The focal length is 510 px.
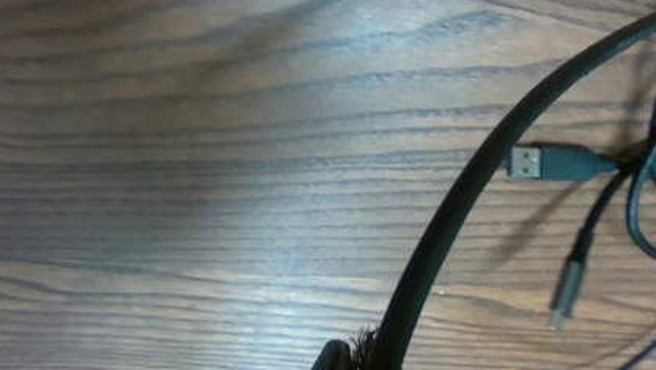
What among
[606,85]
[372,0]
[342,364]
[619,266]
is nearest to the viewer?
[342,364]

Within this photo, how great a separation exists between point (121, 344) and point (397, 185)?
133mm

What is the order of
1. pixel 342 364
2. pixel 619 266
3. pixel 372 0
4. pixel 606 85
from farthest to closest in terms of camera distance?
pixel 619 266, pixel 606 85, pixel 372 0, pixel 342 364

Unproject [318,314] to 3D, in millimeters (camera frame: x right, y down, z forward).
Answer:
(-4, 57, 227)

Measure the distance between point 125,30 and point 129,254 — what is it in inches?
3.33

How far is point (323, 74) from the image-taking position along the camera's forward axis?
7.23 inches

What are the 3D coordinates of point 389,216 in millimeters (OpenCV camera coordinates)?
(26, 13, 211)

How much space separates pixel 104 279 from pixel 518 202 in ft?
0.568

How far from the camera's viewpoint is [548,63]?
0.192 m

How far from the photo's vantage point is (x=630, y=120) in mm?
206

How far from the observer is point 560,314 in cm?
24.7

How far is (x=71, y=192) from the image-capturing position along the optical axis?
0.191 meters

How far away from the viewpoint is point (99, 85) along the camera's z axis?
176 millimetres

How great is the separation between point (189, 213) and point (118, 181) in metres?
0.027

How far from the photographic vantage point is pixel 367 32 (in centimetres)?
17.9

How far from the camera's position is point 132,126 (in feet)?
0.602

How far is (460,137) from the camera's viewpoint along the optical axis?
0.200 meters

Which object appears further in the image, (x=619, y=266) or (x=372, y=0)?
(x=619, y=266)

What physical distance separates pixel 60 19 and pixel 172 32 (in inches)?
1.32

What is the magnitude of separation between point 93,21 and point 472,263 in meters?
0.175

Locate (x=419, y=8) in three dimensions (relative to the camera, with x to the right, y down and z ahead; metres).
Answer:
(0.032, -0.062, 0.178)

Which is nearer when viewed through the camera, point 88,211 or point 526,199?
point 88,211
